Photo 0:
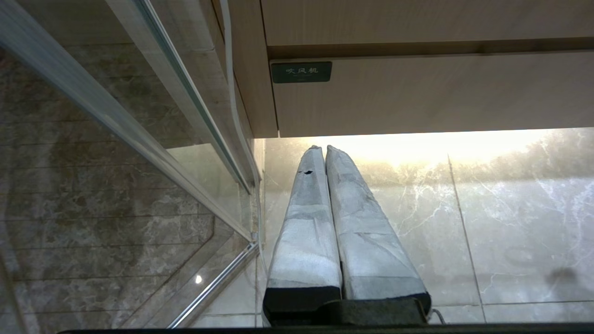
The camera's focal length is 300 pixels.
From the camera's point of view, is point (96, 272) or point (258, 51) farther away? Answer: point (96, 272)
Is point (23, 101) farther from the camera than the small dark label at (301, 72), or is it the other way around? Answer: point (23, 101)
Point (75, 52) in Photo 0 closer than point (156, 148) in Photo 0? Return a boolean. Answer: true
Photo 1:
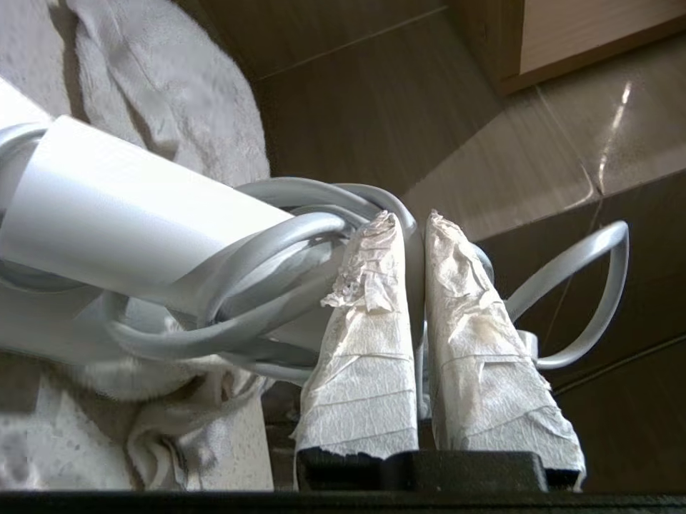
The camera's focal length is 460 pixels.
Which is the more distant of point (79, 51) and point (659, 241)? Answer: point (659, 241)
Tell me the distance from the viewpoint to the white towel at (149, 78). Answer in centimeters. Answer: 26.0 centimeters
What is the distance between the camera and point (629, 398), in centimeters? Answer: 105.0 centimeters
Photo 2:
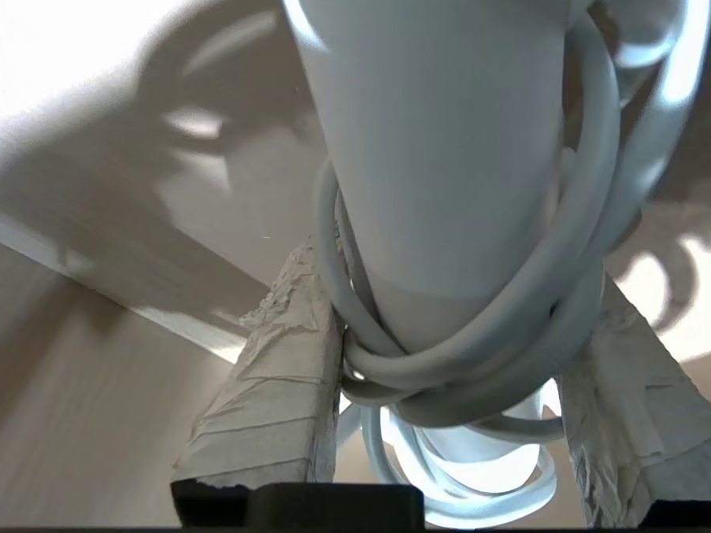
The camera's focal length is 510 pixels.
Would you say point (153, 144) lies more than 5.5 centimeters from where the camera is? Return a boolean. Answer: true
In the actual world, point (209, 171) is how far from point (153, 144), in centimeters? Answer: 1.3 centimeters
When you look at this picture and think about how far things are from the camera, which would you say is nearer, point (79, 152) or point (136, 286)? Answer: point (79, 152)
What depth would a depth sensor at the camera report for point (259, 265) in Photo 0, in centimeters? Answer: 81.4 centimeters
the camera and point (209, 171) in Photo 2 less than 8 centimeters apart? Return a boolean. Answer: false
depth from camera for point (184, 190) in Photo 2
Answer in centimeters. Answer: 13.1 centimeters
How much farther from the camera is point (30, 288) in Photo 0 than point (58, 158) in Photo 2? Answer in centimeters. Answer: 67.4 centimeters
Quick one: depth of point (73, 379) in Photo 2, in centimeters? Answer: 15.5 centimeters
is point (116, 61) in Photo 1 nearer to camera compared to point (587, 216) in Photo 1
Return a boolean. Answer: true
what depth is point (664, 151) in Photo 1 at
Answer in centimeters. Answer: 36.5 centimeters
